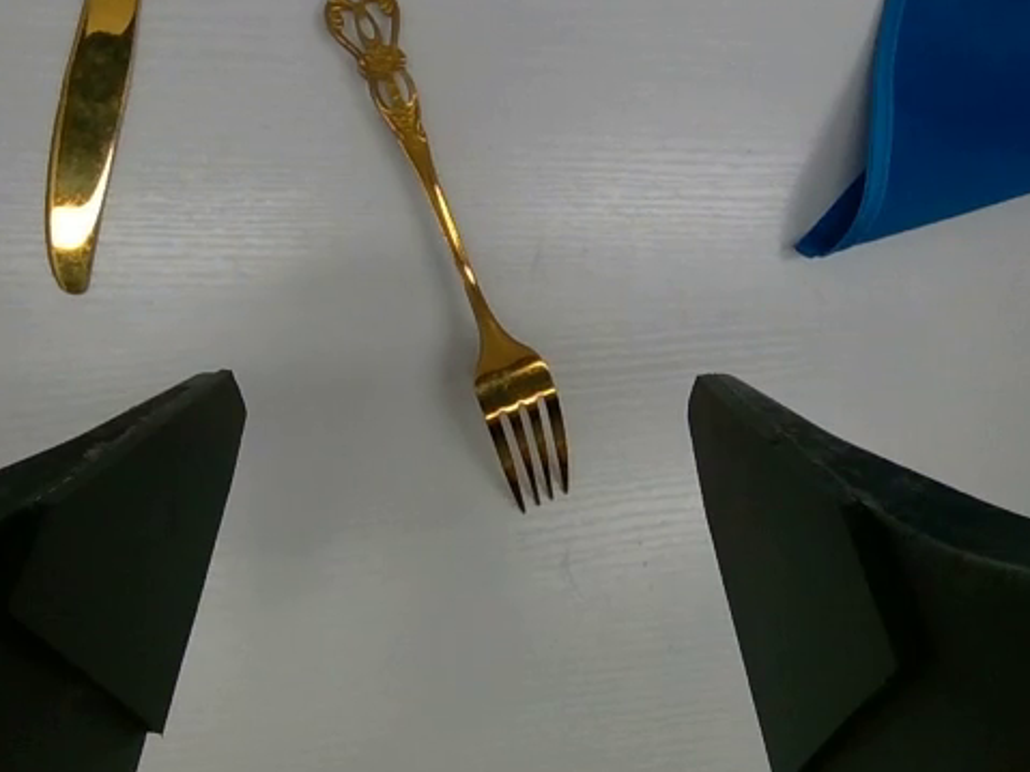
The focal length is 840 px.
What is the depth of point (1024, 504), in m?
0.353
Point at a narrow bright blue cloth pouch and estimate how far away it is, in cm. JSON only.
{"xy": [1028, 37], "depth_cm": 34.1}
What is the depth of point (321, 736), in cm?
29.5
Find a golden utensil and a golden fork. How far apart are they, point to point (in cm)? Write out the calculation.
Golden utensil: pixel (99, 59), depth ≈ 27.1 cm
Golden fork: pixel (517, 392), depth ≈ 28.4 cm
Offset in the image plane ≈ 17.4 cm
Depth offset = 28.4 − 27.1 = 1.3 cm
Distance = √(offset in the image plane² + depth offset²) = √(17.4² + 1.3²) = 17.4 cm
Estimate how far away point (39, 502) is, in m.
0.090
